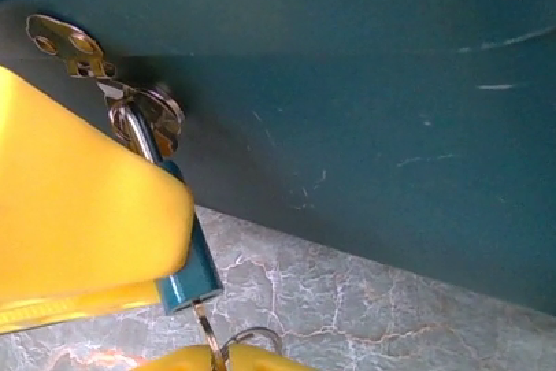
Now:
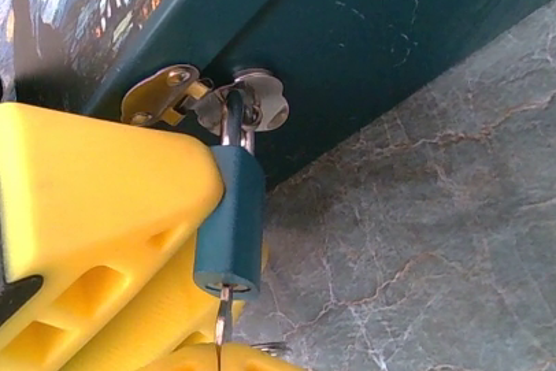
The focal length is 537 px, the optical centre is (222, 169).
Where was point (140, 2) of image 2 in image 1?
moved
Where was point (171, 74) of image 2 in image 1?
moved
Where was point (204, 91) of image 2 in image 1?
moved
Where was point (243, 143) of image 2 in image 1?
moved
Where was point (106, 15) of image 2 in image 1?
moved
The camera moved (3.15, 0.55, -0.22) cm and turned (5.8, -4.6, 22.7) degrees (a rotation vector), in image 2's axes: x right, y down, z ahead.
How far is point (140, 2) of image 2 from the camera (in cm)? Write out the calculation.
Same point in image 1: it moved, so can't triangulate
Depth ≈ 9.8 cm
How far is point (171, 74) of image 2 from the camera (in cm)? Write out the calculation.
Same point in image 1: it moved, so can't triangulate
Depth ≈ 10.2 cm
